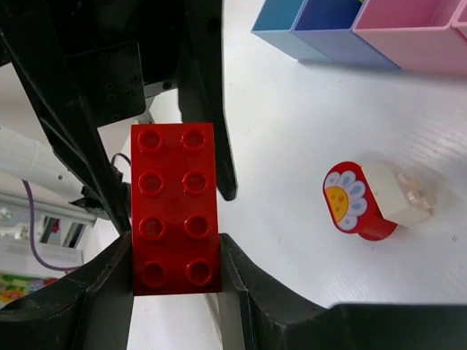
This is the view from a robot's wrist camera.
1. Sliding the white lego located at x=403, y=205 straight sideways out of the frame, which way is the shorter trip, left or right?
right
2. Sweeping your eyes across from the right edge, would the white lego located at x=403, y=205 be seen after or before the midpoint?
before
